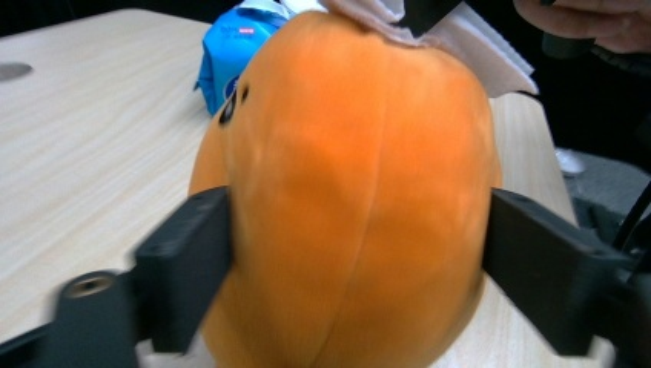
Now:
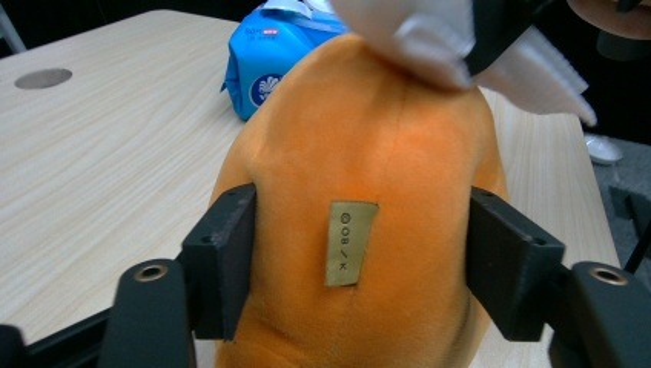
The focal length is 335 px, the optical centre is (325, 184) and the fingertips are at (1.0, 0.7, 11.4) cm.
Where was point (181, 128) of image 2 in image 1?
[151, 127]
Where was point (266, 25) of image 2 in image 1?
[242, 23]
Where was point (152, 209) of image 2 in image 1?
[115, 210]
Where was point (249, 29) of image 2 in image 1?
[225, 28]
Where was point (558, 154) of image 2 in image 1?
[524, 149]
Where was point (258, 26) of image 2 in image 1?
[234, 25]
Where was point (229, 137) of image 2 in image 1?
[202, 137]
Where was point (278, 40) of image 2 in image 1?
[255, 39]
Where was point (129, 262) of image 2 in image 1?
[84, 268]
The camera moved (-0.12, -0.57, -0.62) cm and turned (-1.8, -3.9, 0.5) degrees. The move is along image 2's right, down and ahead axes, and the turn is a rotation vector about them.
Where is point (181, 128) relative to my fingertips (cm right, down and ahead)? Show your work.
Same point in image 1: (151, 127)
Lens distortion: small
Corrected for the turn = (151, 127) rotated by (1.8, 3.9, -0.5) degrees = (178, 120)
Shift in y = 120 - 128 = -8 px, too small to triangulate
Estimated depth ≈ 28.6 cm
Right of the camera ≈ -12.4 cm
Down from the camera ≈ -4.9 cm
From the fingertips = (right, down, depth) - fingertips = (-12.4, -4.9, 28.6) - (1.0, 0.7, 11.4) = (-13.4, -5.6, 17.2) cm
Would closing now pinch that exact spot? no
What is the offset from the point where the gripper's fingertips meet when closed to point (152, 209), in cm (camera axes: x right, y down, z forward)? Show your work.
Same point in image 1: (115, 210)
Lens distortion: small
Corrected for the turn = (115, 210) rotated by (1.8, 3.9, -0.5) degrees = (146, 200)
Shift in y = 200 - 209 = -9 px, too small to triangulate
Estimated depth ≈ 21.7 cm
Right of the camera = (x - centre x) * depth / focal length = (152 - 325) * 21.7 / 335 = -11.2 cm
Down from the camera = (y - centre y) * depth / focal length = (209 - 184) * 21.7 / 335 = 1.6 cm
From the fingertips = (right, down, depth) - fingertips = (-11.2, 1.6, 21.7) - (1.0, 0.7, 11.4) = (-12.2, 0.9, 10.3) cm
Would closing now pinch that exact spot? no
